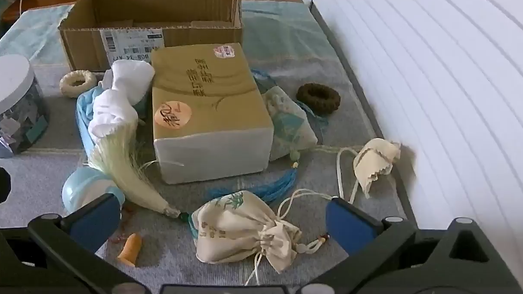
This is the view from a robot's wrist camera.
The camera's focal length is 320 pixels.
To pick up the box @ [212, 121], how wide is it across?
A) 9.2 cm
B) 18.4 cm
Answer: A
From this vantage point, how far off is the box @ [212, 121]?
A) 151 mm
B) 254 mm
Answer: B
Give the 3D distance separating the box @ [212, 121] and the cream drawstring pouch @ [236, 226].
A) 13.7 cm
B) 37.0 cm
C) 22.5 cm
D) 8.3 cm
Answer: D
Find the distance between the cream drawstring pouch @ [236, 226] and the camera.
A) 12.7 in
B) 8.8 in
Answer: B
